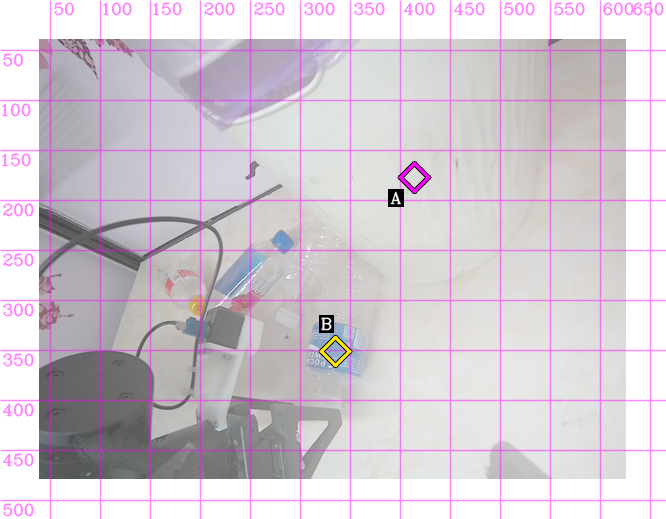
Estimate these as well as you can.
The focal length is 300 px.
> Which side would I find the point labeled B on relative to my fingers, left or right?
left
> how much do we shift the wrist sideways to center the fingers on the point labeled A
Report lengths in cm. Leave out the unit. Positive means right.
+4.4
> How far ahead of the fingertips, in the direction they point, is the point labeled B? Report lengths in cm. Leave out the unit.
18.4
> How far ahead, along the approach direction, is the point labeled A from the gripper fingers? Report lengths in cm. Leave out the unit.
14.5
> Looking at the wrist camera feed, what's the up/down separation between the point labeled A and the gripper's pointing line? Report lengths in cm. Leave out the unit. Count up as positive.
+6.5
